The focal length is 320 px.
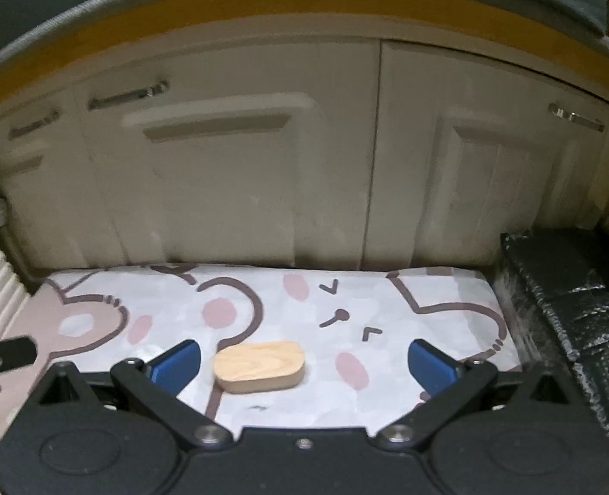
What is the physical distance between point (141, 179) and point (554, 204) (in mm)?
559

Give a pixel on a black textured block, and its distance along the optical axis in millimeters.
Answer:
(567, 308), 255 millimeters

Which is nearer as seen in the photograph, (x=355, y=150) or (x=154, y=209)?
(x=355, y=150)

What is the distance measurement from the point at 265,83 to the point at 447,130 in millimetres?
197

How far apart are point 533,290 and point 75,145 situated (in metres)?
0.579

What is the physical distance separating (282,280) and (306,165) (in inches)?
5.84

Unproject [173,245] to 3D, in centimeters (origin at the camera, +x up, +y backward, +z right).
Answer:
(0.4, -41.7, -18.1)

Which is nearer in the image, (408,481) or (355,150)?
(408,481)

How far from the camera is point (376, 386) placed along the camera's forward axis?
290 mm

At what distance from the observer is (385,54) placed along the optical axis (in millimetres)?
261

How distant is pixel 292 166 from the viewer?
346 millimetres

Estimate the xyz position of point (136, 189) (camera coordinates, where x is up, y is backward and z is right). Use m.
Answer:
(0.076, -0.362, -0.214)

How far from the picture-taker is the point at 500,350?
12.31 inches

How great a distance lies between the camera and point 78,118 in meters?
0.293

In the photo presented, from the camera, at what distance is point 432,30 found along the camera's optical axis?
230 millimetres

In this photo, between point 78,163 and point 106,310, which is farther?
point 106,310

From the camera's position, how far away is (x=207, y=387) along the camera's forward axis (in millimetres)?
290

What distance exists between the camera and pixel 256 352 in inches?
11.95
